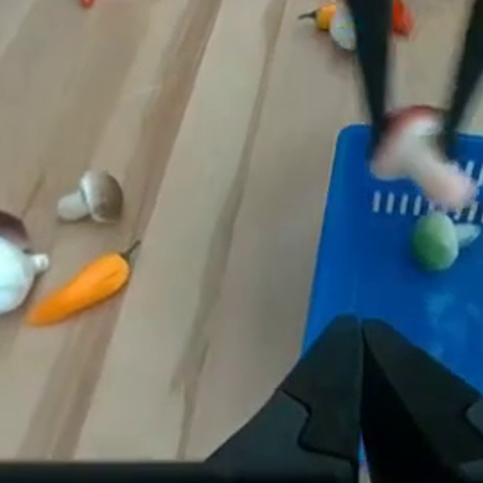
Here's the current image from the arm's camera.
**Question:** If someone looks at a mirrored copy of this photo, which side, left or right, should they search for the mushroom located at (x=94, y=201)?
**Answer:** right

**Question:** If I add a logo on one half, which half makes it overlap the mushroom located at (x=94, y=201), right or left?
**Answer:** left

